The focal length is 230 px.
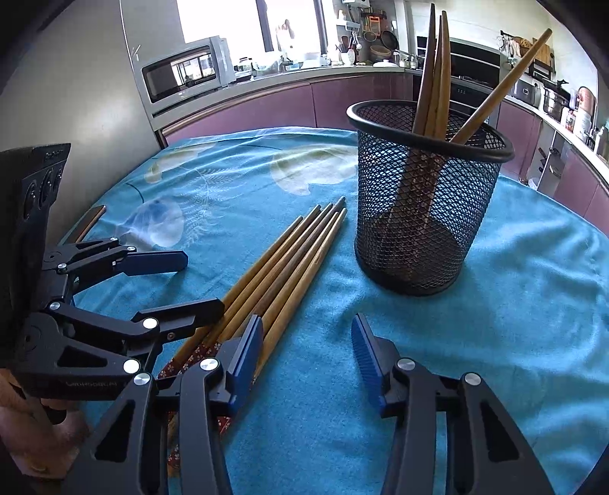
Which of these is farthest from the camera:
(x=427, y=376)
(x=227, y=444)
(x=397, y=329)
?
(x=397, y=329)

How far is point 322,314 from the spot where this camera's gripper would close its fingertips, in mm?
13

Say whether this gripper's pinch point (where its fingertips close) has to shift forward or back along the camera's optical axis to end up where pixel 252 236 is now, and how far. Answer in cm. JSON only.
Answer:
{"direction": "forward", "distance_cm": 6.2}

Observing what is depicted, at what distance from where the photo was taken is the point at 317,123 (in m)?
1.035

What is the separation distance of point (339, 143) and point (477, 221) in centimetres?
24.4

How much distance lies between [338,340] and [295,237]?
8.6cm

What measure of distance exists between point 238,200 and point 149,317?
166 mm

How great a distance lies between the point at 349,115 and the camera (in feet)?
0.299

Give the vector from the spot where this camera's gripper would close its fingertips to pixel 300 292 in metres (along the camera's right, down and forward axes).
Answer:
(-0.004, -0.019, 0.014)

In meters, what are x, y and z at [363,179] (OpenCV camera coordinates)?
(0.030, -0.044, 0.113)

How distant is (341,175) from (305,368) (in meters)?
0.197

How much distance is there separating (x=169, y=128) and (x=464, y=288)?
0.785m

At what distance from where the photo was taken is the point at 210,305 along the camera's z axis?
0.407 ft

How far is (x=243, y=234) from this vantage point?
19.4 cm

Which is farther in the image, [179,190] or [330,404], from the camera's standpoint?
[179,190]

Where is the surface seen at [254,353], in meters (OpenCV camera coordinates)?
(-0.024, 0.042, 0.101)

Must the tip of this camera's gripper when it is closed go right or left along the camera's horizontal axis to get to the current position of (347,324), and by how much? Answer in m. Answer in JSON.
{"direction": "right", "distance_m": 0.023}

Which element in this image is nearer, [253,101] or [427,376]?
[427,376]

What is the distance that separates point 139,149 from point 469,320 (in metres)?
0.686

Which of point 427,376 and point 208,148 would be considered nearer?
point 427,376

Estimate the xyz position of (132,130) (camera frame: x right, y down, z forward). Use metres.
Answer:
(-0.425, -0.327, 0.384)

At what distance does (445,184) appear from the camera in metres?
0.080

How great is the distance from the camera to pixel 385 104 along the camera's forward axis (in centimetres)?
11.5

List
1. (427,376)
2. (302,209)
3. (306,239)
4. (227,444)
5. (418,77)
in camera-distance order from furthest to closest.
(418,77), (302,209), (306,239), (227,444), (427,376)

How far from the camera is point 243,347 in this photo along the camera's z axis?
93 millimetres

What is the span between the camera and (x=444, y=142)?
0.210ft

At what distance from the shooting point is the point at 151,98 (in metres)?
0.554
